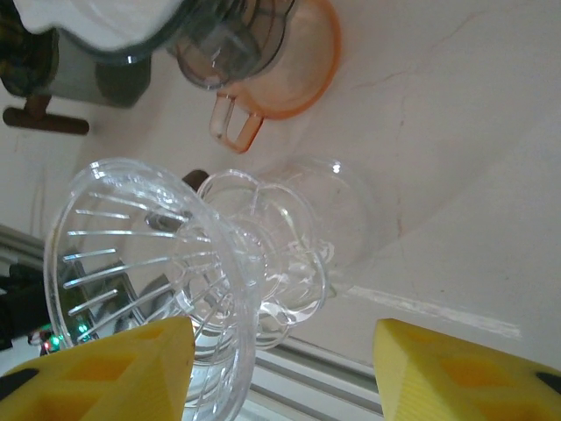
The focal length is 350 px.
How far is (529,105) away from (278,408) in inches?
12.71

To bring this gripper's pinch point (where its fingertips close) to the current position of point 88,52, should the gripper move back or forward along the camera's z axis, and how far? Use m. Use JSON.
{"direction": "forward", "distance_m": 0.047}

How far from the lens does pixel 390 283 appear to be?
0.266 meters

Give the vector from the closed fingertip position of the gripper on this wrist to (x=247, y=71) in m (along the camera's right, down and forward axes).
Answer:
(-0.014, -0.091, 0.047)

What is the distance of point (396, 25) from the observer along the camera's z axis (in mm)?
241

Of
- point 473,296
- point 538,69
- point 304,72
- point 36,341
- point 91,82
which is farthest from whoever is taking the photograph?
point 36,341

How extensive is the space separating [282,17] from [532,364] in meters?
0.184

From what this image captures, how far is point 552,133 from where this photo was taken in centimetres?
21.0

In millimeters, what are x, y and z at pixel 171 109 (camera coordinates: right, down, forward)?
(-107, -101, 343)

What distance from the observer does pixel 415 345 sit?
73 millimetres

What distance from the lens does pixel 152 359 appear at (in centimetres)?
6.7

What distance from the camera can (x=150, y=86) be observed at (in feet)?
1.156

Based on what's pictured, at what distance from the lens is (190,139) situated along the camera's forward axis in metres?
0.336

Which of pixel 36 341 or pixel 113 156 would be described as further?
pixel 36 341

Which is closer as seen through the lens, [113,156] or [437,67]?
[437,67]

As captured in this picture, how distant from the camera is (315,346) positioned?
0.997ft

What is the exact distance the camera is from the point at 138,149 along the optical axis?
0.370 meters

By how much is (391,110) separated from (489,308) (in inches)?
6.10

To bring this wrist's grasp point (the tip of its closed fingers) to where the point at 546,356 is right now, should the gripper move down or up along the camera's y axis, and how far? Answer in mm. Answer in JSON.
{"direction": "down", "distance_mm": 63}

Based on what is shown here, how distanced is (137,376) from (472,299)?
0.244 m

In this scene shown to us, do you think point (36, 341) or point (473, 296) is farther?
point (36, 341)

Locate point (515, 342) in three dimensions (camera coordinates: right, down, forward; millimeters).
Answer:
(161, 90, 232)

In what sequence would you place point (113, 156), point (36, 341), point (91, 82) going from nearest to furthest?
point (91, 82)
point (113, 156)
point (36, 341)

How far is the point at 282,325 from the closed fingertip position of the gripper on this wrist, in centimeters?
23.0

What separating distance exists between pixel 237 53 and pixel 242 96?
11.2cm

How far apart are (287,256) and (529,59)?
0.217m

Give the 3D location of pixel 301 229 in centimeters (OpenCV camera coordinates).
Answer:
(2.0, 1.6, 29.4)
